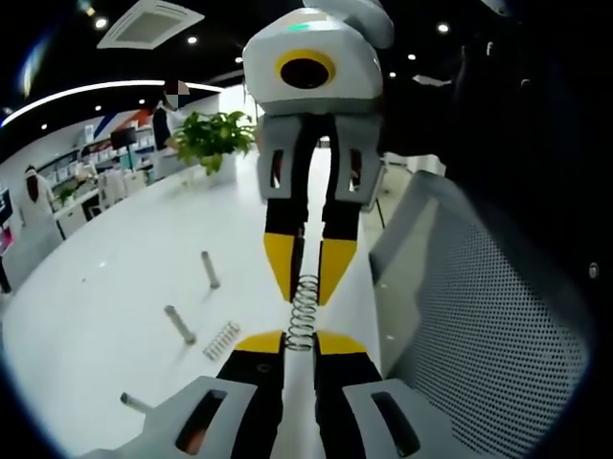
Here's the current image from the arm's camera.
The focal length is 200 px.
**How far is point [328, 258] from point [236, 106]?
(A) 560.3cm
(B) 286.0cm**
(A)

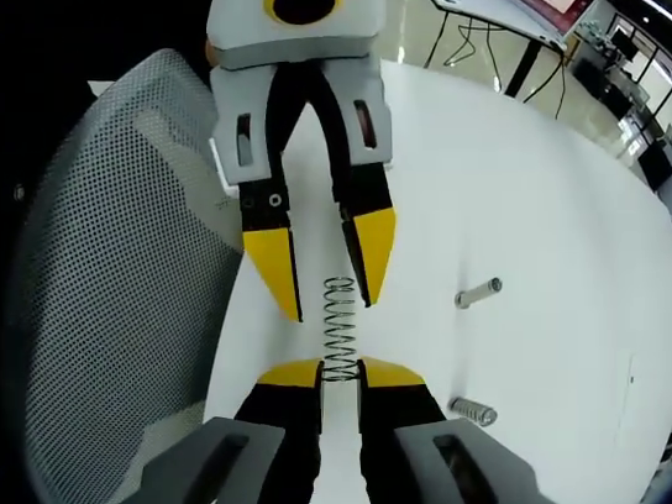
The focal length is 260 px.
**How far is point [193, 306] from point [127, 137]?
(A) 7.4cm
(B) 15.9cm**
(B)

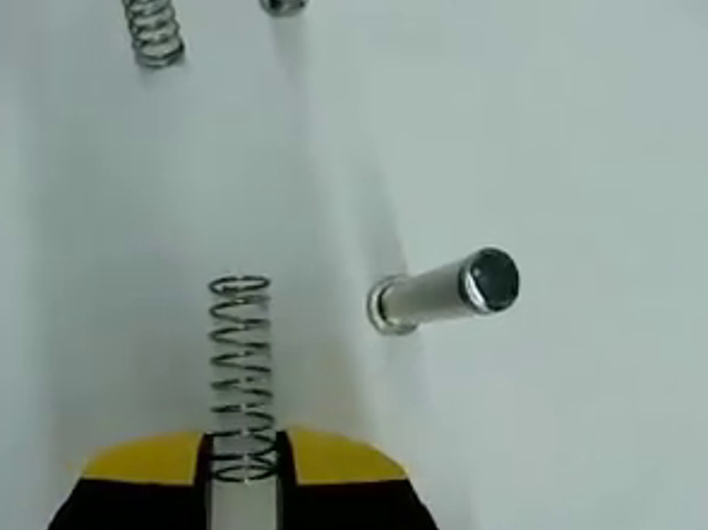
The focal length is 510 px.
**How far is point [3, 193] from the loose spring at pixel [142, 1]?
(A) 3.5cm
(B) 16.7cm
(C) 7.6cm**
(C)

